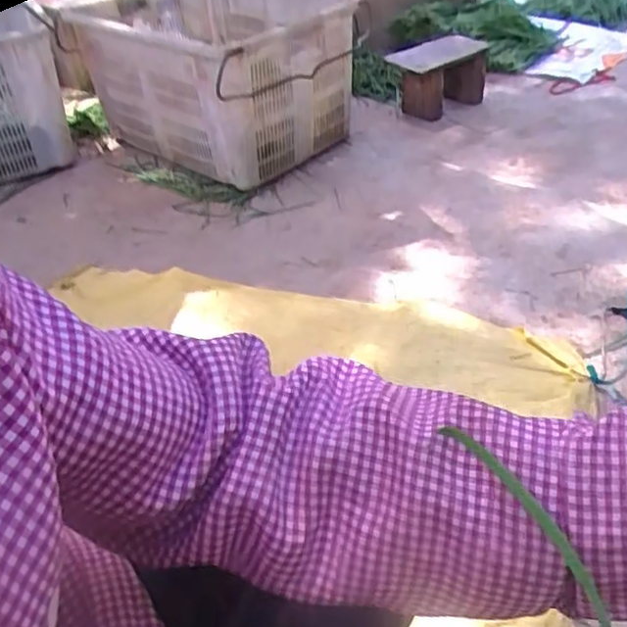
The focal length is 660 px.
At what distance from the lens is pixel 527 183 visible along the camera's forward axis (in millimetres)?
1664

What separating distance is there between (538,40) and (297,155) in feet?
4.548

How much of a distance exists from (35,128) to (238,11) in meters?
0.532

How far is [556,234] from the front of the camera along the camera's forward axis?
4.666ft

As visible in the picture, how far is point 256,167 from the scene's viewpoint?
4.760ft

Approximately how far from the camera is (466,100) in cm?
181.7

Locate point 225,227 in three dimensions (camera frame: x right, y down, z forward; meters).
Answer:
(-0.187, -0.183, 1.409)

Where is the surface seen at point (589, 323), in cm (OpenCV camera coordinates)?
(49.5, 1.8, 118.8)

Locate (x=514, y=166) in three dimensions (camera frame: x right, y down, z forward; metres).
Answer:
(0.511, -0.375, 1.673)

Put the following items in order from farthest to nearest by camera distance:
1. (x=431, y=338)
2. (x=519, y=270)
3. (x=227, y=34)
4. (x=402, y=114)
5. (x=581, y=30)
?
(x=581, y=30), (x=402, y=114), (x=227, y=34), (x=519, y=270), (x=431, y=338)

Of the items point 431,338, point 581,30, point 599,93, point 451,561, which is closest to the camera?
point 451,561

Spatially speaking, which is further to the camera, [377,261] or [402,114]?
[402,114]

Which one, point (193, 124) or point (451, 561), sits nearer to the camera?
point (451, 561)

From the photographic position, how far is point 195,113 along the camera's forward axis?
1.364m

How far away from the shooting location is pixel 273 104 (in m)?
1.380

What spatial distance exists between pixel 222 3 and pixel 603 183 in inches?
40.26

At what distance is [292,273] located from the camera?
51.84 inches

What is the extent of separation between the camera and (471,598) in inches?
13.21

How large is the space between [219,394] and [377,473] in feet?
0.292

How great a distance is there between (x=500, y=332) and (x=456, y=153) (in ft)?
2.296

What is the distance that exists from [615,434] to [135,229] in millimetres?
1278

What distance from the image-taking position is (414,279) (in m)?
1.283

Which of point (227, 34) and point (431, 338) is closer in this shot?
point (431, 338)
